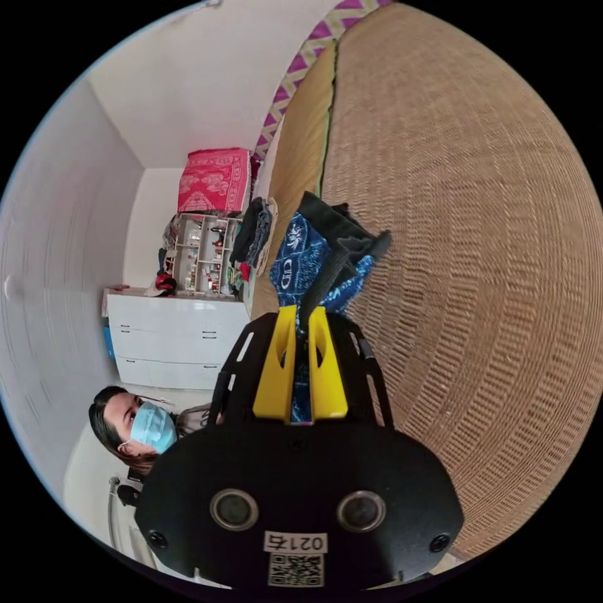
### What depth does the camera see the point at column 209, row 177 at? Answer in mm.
approx. 2211 mm

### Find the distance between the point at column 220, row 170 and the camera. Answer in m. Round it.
approx. 2.20 m

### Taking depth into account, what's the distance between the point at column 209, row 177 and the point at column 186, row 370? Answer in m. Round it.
approx. 3.40 m

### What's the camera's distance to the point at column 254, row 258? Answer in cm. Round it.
approx. 125 cm

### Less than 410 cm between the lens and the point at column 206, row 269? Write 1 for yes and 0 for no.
1

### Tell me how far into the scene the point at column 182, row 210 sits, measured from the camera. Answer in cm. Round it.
approx. 230 cm

